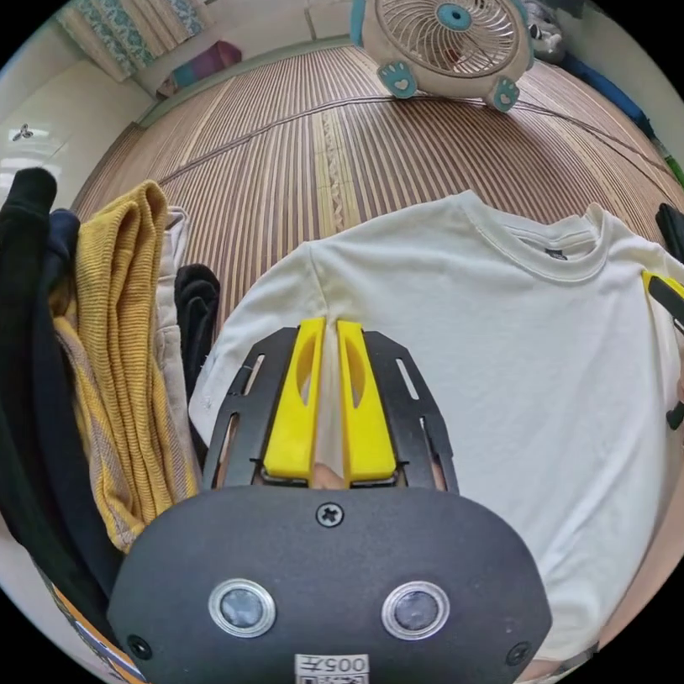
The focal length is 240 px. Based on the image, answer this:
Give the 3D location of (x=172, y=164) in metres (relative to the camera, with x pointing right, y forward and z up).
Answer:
(-0.438, 0.409, 0.461)

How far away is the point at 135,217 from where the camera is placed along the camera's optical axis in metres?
0.11

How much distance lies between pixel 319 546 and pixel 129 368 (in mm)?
154

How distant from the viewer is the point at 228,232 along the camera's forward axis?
0.943 feet

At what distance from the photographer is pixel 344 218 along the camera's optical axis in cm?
25.7

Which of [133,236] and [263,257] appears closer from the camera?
[133,236]

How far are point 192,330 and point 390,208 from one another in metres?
0.27

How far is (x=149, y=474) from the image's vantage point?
11.2 centimetres

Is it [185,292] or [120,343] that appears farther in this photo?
[185,292]

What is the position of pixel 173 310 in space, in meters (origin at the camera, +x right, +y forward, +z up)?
(-0.146, 0.173, 0.027)

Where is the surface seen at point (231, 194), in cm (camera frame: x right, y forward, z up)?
(-17.5, 30.9, 23.5)

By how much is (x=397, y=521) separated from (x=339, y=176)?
0.35 metres

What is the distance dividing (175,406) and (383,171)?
13.87 inches

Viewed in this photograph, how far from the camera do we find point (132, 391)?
11.5cm

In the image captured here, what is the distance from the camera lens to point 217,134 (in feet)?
1.29

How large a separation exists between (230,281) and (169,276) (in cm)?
9.8

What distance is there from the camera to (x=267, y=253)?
263 mm

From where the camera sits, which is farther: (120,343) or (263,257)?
(263,257)

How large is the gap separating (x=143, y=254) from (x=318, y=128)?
38.6 cm

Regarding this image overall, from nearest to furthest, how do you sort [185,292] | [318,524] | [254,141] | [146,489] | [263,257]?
1. [318,524]
2. [146,489]
3. [185,292]
4. [263,257]
5. [254,141]

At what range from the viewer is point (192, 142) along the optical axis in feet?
1.37

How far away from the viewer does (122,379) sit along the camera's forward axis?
110mm

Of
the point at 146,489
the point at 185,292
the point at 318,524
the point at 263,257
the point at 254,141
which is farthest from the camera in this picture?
the point at 254,141
